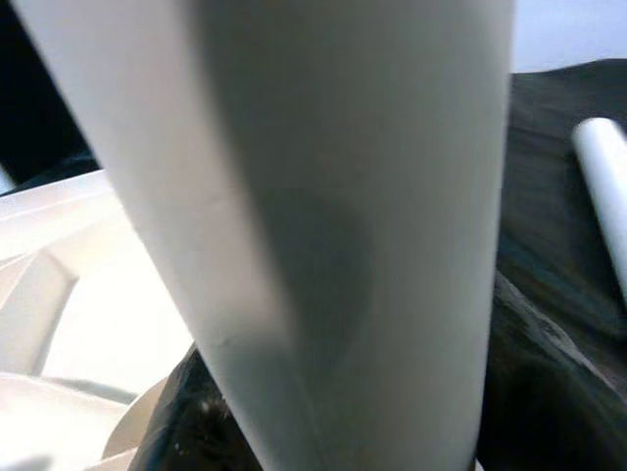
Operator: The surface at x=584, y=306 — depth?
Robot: Roughly 223 mm.
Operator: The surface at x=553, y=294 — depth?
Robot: Roughly 231 mm.
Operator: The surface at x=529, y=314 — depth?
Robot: Roughly 67 mm.
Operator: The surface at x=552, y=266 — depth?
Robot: Roughly 252 mm.
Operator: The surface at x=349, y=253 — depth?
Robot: Roughly 49 mm.
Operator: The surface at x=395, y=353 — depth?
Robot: Roughly 56 mm.
